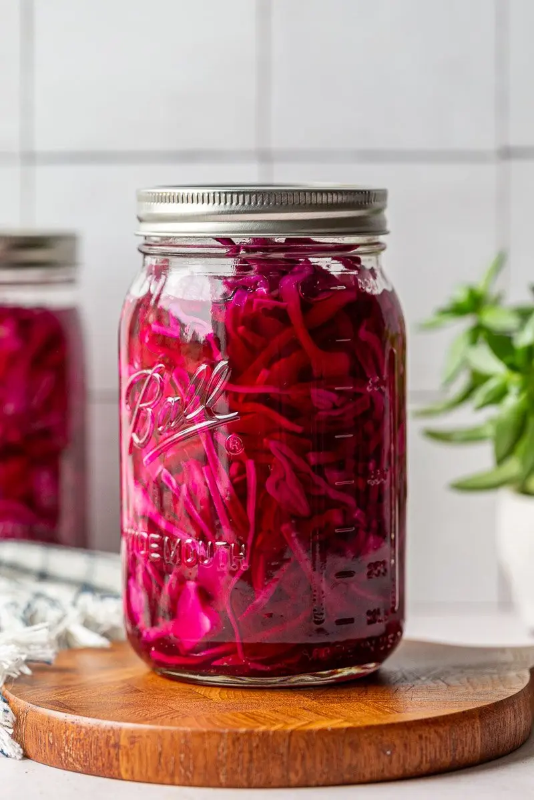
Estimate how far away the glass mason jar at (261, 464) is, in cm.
80.0
